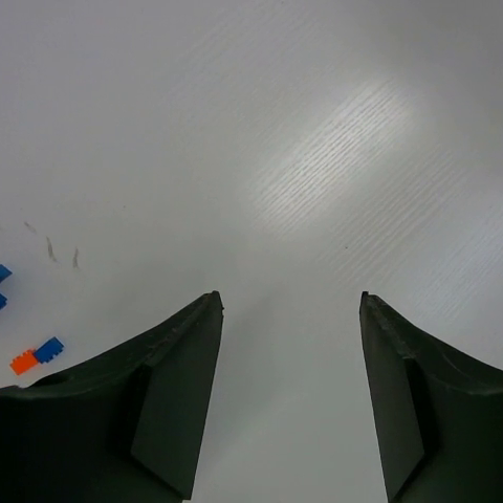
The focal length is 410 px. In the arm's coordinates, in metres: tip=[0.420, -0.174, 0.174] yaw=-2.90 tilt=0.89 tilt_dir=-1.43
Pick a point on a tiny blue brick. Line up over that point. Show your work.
Tiny blue brick: at (53, 346)
Where the gripper would land: (270, 279)
Error right in the picture: about -0.153 m
Error up in the picture: about -0.044 m
Picture right, in the arm's axes = (cos(yaw), sin(yaw)) = (cos(-2.90), sin(-2.90)) = (-0.971, -0.239)
Picture up, in the arm's axes = (-sin(yaw), cos(yaw)) = (0.239, -0.971)
Move = error right * picture right + error up * picture up = -0.153 * (-0.971, -0.239) + (-0.044) * (0.239, -0.971) = (0.138, 0.079) m
New position = tip + move = (0.420, -0.174) + (0.138, 0.079) = (0.558, -0.095) m
Distance to move = sqrt(0.138^2 + 0.079^2) = 0.159 m
Lined up to begin with (within 0.02 m)? 0.159 >= 0.02, so no
